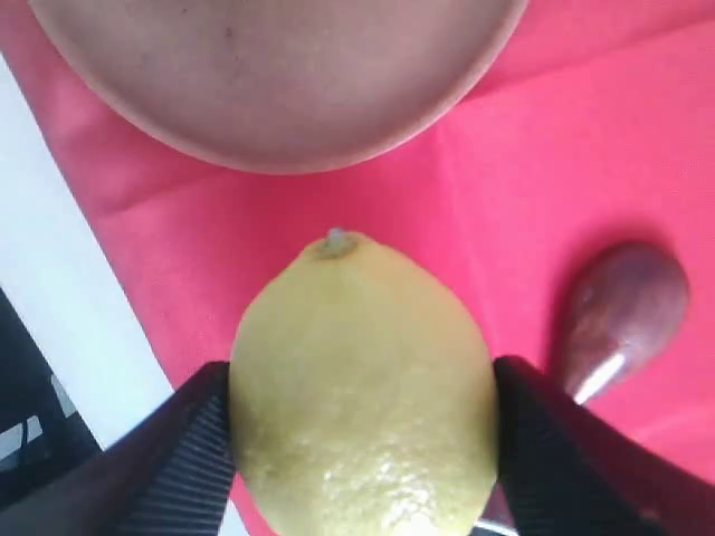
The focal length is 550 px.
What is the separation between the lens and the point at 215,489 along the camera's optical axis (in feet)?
0.339

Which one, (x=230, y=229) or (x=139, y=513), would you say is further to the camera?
(x=230, y=229)

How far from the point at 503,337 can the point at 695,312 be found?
7.0cm

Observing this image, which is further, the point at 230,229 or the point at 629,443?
the point at 230,229

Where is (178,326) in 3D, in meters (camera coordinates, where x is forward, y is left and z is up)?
(0.206, 0.066, -0.030)

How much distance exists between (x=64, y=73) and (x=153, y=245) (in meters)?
0.061

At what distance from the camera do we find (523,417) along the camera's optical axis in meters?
0.099

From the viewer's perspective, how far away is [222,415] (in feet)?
0.352

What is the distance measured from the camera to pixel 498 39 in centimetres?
16.1

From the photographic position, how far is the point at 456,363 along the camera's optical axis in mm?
99

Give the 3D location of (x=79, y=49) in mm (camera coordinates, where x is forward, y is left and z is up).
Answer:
(164, 81, 58)

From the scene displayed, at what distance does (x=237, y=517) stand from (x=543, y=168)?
0.188 m

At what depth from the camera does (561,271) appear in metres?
0.200

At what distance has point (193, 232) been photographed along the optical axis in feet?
0.637

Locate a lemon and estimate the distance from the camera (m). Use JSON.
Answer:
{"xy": [364, 369], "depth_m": 0.094}

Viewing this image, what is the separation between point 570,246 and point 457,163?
2.02 inches

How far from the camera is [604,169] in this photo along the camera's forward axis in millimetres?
187

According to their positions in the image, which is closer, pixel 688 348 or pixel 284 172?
pixel 284 172
